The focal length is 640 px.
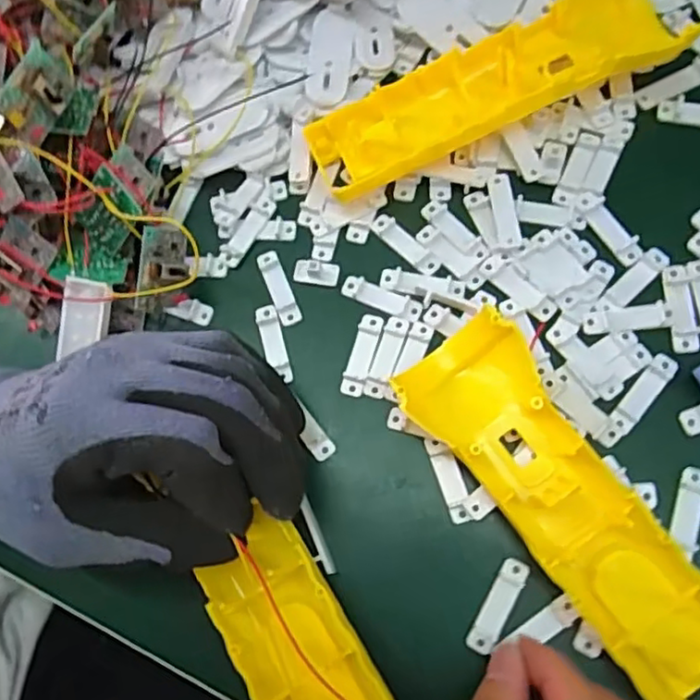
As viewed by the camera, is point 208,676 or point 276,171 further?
point 276,171

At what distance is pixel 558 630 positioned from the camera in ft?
0.78

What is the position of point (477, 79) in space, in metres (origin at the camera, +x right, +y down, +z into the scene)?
(0.056, -0.119, 0.290)

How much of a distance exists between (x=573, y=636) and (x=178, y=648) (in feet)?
0.52

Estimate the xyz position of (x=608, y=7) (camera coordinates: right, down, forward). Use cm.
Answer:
(11.0, -14.6, 28.3)

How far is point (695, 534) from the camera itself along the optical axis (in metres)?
0.24

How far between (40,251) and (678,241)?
0.904 feet

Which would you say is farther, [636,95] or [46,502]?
[636,95]

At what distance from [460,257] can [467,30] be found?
0.11 m

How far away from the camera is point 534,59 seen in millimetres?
290

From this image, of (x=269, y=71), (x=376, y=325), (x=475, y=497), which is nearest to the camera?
(x=475, y=497)

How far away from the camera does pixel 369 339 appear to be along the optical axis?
0.916ft

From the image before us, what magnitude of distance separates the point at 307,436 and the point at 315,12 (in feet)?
0.66

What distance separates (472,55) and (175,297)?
0.17 metres

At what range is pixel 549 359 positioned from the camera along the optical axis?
0.872ft

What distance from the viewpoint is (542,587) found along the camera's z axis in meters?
0.24

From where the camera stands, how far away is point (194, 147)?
30.6 cm

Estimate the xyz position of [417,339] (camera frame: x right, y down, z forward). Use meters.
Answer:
(0.029, -0.004, 0.278)

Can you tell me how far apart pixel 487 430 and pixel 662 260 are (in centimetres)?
10.4

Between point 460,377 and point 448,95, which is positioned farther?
point 448,95

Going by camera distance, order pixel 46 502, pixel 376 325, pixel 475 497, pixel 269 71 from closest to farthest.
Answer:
pixel 46 502, pixel 475 497, pixel 376 325, pixel 269 71

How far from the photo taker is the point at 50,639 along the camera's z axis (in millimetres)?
333

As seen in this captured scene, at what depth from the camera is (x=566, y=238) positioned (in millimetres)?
279
